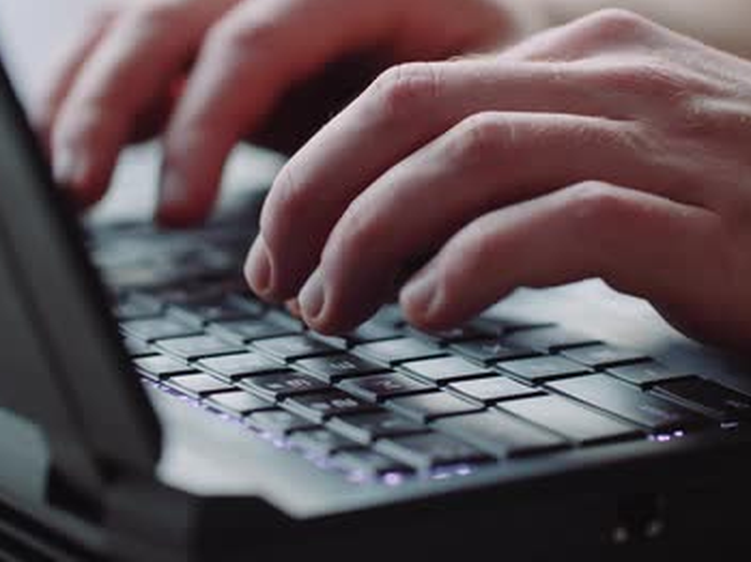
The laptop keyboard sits 49.4 centimetres from the camera.
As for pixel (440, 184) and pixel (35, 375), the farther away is pixel (440, 184).
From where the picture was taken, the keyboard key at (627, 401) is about 47.9 centimetres away.
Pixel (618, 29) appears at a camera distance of 55.5 centimetres.
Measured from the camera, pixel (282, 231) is 50.5 centimetres away.
